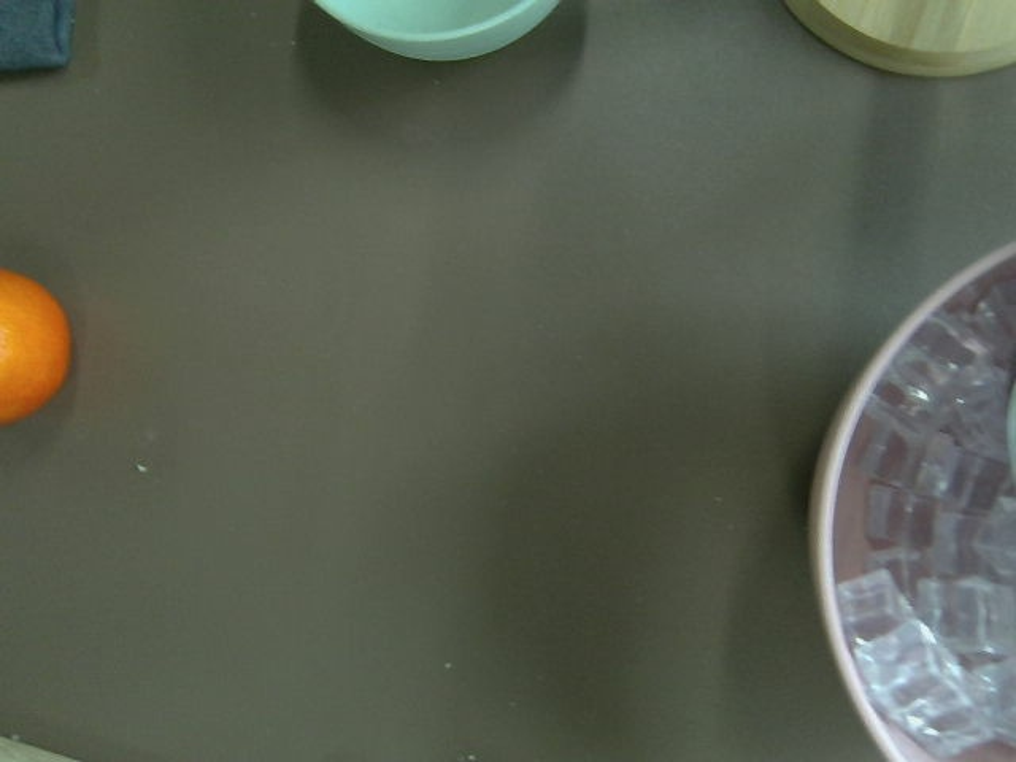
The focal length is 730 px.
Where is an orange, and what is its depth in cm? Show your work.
Location: (34, 318)
Edge pixels: (35, 281), (35, 410)
Span in pixels = 410 - 281 = 129 px
Physical span ≈ 5.9 cm
Distance from the camera = focal length · physical span / span in pixels = 730 · 5.9 / 129 = 33.4 cm
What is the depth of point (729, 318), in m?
0.312
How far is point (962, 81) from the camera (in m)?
0.305
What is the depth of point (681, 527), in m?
0.308
